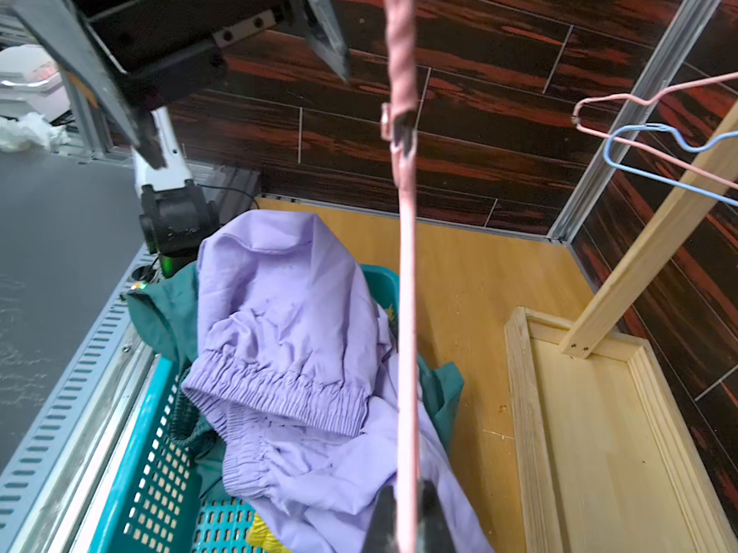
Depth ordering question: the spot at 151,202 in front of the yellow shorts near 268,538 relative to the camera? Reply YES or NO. NO
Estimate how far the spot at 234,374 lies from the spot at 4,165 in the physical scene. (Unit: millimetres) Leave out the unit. 683
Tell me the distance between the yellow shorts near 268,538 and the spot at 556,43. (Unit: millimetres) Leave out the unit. 813
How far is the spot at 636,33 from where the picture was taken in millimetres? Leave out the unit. 658
